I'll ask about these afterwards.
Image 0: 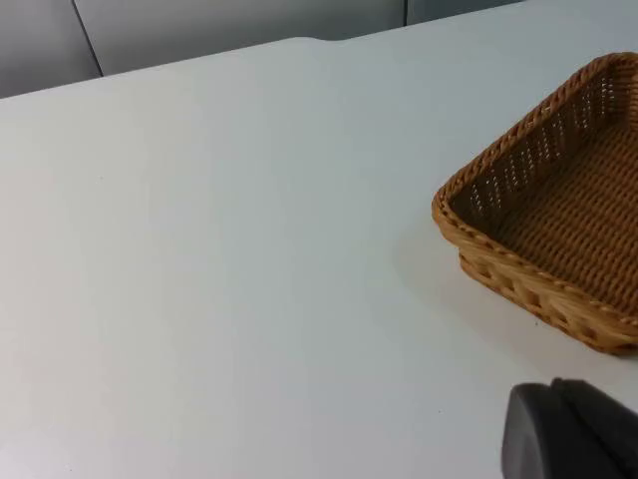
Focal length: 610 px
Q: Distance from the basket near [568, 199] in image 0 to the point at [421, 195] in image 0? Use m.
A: About 0.124 m.
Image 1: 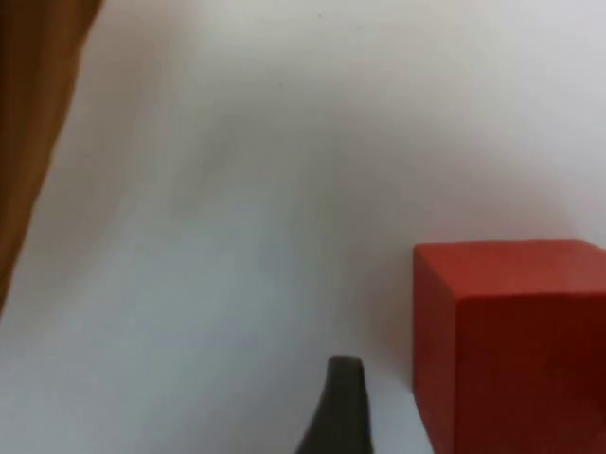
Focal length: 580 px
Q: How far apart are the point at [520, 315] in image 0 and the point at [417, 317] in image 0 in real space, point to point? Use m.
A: My estimate is 0.077 m.
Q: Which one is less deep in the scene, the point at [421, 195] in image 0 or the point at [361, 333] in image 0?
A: The point at [361, 333] in image 0 sits closer.
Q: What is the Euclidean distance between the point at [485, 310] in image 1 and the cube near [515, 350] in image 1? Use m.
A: Best guess: 0.010 m.
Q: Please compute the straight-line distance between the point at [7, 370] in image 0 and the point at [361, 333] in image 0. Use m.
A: The distance is about 0.273 m.
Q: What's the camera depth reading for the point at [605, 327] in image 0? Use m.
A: Looks like 0.402 m.
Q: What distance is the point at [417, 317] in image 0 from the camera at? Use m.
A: Looks like 0.471 m.
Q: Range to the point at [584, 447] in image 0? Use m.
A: It's roughly 0.109 m from the lens.
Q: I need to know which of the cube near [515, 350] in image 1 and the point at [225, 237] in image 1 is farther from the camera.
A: The point at [225, 237] in image 1 lies farther out.
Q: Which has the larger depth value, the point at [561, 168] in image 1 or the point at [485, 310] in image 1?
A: Looks like the point at [561, 168] in image 1.
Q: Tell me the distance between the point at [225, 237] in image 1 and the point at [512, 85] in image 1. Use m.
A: They're about 0.087 m apart.
